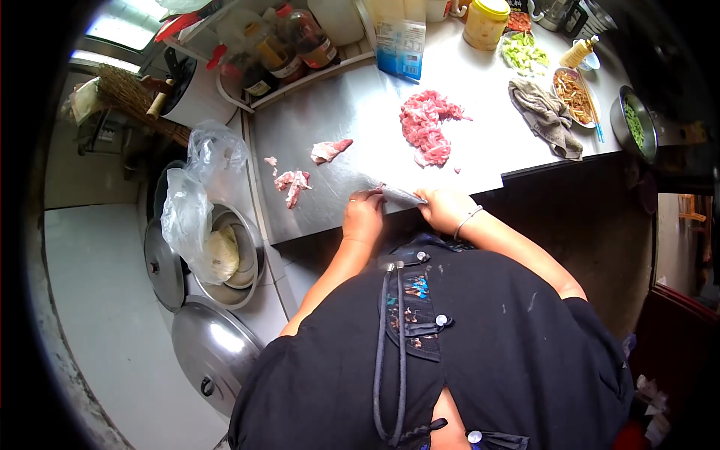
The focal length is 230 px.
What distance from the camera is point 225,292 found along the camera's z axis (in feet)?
1.646

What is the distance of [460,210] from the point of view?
34.4cm

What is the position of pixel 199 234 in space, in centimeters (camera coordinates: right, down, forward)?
(-38.3, 0.4, 38.7)

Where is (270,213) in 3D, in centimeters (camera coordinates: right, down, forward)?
(-28.9, -5.1, 57.2)

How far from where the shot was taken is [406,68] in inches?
16.90

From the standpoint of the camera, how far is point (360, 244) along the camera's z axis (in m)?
0.425

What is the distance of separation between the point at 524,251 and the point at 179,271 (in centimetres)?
92.7

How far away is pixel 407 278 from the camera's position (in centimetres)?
24.5

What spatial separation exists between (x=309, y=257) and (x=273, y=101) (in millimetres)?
493

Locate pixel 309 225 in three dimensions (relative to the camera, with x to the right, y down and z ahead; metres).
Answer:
(-0.164, -0.017, 0.538)

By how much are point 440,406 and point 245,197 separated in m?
0.587

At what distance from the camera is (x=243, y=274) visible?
547 mm

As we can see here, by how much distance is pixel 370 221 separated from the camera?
0.432 m

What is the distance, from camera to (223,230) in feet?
1.679

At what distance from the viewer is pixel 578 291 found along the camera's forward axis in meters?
0.237
